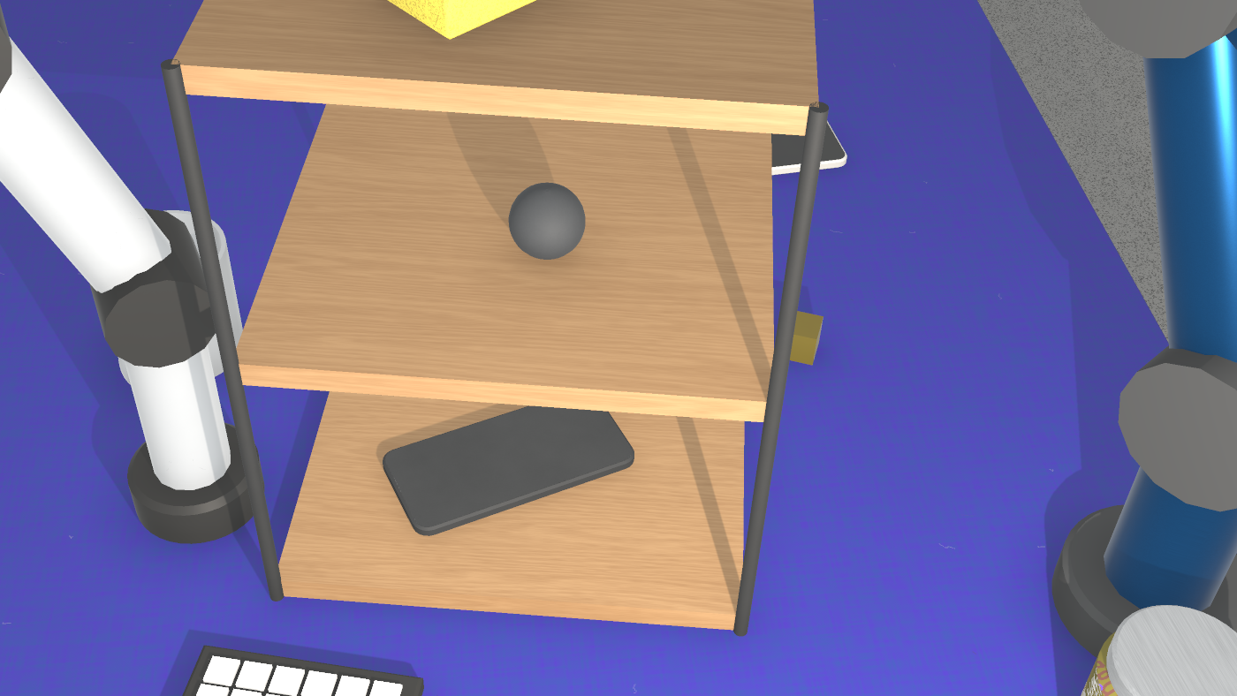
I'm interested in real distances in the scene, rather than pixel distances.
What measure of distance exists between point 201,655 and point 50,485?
188 millimetres

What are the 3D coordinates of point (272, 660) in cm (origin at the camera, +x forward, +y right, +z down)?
(86.0, -19.8, 17.9)

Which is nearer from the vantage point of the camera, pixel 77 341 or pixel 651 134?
pixel 651 134

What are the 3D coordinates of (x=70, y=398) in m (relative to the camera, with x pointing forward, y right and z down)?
(1.024, -0.374, 0.035)

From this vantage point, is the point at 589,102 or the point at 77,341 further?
the point at 77,341

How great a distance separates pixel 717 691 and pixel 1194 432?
0.992 ft

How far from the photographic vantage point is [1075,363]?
3.555 ft

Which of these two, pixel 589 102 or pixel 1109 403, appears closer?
pixel 589 102

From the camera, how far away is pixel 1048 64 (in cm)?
311.2

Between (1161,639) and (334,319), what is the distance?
0.469 meters

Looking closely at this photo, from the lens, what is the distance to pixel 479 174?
2.951 feet

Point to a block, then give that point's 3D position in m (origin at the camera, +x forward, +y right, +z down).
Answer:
[806, 337], at (1.057, 0.132, -0.007)

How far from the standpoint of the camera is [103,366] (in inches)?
41.24

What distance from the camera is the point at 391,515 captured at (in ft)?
3.081

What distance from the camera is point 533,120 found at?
0.942 m

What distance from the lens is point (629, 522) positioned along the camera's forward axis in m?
0.942

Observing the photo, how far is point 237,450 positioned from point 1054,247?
64.4cm

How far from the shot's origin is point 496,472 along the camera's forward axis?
957 millimetres
